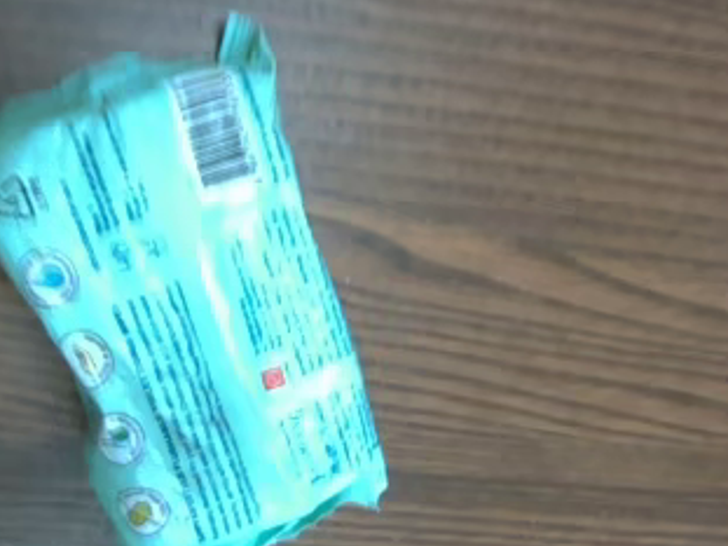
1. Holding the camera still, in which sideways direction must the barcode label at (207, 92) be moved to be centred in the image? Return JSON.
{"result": "right"}
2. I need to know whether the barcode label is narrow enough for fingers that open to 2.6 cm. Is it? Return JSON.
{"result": true}
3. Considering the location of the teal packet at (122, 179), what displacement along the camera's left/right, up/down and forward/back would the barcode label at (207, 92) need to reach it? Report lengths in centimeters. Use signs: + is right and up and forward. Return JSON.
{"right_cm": -1.8, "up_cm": -2.0, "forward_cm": -0.5}
